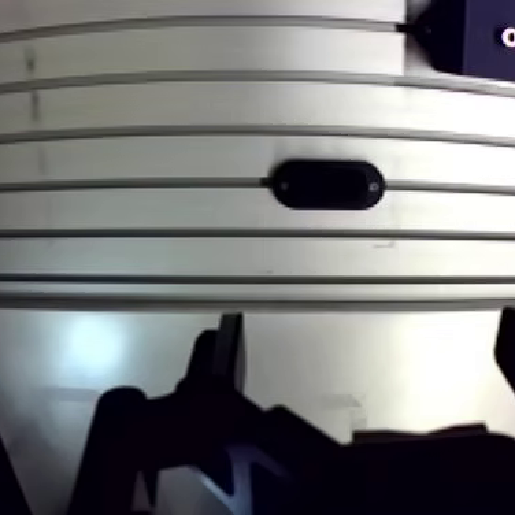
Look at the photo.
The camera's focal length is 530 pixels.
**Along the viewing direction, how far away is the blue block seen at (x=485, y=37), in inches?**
14.5 inches.

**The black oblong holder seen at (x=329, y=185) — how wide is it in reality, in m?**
0.045 metres.

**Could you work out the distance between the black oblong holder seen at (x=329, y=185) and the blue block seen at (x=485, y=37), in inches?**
7.6 inches.

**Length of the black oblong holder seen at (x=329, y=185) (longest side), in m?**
0.112 metres.

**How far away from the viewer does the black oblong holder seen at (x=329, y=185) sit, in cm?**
47.3 centimetres.

